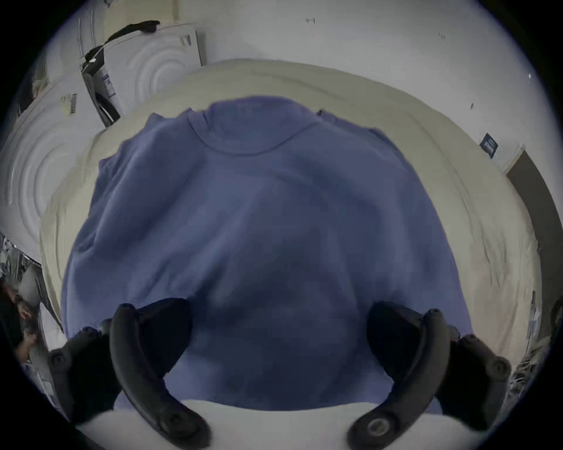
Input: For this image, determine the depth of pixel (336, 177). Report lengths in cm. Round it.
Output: The depth is 11 cm.
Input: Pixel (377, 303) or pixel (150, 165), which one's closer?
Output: Closer: pixel (377, 303)
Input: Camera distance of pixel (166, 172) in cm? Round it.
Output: Maybe 11 cm.
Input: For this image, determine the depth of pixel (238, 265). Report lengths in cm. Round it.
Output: Its depth is about 9 cm.
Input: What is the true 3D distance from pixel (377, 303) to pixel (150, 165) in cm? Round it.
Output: About 19 cm apart.
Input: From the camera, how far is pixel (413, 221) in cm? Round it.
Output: The depth is 10 cm.
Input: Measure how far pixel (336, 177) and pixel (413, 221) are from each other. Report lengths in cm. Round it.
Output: Estimated: 7 cm.
